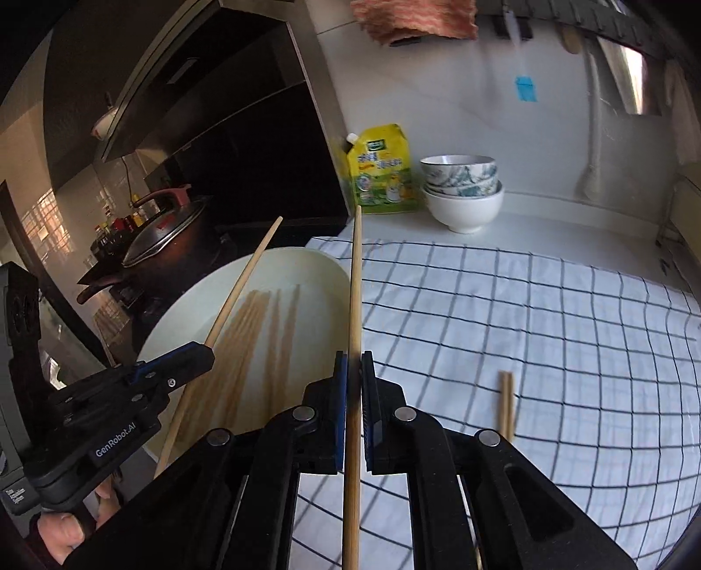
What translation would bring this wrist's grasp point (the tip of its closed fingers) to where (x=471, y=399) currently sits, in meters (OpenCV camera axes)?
(0.108, 0.055, 0.087)

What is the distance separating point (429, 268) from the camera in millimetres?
352

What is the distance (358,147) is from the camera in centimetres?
47.0

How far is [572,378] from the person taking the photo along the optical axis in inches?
7.57

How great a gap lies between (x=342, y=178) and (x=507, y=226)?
0.317 metres

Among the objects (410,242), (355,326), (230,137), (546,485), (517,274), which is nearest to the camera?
(546,485)

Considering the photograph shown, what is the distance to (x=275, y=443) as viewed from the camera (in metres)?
0.064

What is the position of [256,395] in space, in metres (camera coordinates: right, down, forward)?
(-0.096, 0.097, 0.250)

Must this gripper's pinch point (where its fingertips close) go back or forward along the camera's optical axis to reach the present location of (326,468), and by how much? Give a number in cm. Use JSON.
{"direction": "back", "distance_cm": 6.3}

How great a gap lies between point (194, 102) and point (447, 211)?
644mm

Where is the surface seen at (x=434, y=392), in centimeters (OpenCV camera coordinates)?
(7.7, 8.7, 23.3)

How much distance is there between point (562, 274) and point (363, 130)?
1.412 ft

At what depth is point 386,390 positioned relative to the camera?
9.5cm

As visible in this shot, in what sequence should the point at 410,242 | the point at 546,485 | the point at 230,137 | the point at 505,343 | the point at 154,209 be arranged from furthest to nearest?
the point at 154,209, the point at 230,137, the point at 410,242, the point at 505,343, the point at 546,485

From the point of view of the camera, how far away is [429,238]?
1.383 feet

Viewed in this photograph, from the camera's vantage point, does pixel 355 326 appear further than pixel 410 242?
No

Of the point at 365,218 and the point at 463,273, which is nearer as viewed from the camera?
the point at 463,273

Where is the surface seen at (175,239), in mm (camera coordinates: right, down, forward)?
(-276, -93, 348)

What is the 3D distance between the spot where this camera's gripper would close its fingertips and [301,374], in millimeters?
143

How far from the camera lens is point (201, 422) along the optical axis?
0.234m

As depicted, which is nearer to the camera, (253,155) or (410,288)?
(410,288)

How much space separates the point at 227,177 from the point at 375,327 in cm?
55.7

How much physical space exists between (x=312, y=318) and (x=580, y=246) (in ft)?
1.415

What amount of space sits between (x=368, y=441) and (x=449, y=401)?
0.581 ft

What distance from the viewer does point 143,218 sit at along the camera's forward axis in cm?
91.1

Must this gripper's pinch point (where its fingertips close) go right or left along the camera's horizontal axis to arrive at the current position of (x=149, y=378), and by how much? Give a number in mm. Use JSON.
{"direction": "left", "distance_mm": 111}

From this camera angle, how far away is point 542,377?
207 millimetres
